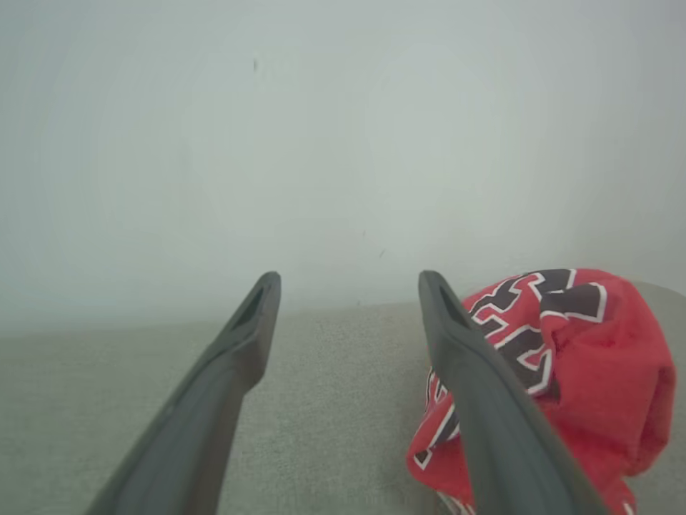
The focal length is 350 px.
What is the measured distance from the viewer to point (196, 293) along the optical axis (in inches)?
19.53

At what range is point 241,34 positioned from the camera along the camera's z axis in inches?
15.38

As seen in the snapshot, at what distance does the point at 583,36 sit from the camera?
1.610 ft

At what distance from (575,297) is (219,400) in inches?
7.10

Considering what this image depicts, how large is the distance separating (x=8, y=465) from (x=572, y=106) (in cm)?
75.4

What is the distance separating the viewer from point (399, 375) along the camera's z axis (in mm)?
299

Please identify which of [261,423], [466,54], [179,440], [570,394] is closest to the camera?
[179,440]

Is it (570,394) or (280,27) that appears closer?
(570,394)

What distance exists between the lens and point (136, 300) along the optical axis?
0.476m

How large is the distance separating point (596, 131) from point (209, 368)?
0.705 metres

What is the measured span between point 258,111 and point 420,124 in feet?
0.720

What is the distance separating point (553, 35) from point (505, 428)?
60.4 cm

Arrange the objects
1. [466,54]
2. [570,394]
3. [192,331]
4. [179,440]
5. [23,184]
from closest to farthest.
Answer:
1. [179,440]
2. [570,394]
3. [192,331]
4. [23,184]
5. [466,54]

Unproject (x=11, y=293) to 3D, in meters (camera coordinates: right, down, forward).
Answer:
(-0.428, 0.046, 0.426)

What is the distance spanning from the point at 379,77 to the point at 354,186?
0.464ft

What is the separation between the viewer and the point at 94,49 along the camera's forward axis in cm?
36.0

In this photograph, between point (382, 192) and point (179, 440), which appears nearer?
point (179, 440)

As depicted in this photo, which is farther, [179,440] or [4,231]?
[4,231]

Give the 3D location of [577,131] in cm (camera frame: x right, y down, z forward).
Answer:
(38.0, -20.5, 55.4)

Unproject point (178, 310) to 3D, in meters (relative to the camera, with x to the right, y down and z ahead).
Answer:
(-0.241, 0.078, 0.499)

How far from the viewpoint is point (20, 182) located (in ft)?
1.265

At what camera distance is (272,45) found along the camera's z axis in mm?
402

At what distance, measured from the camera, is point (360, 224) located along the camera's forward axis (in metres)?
0.523
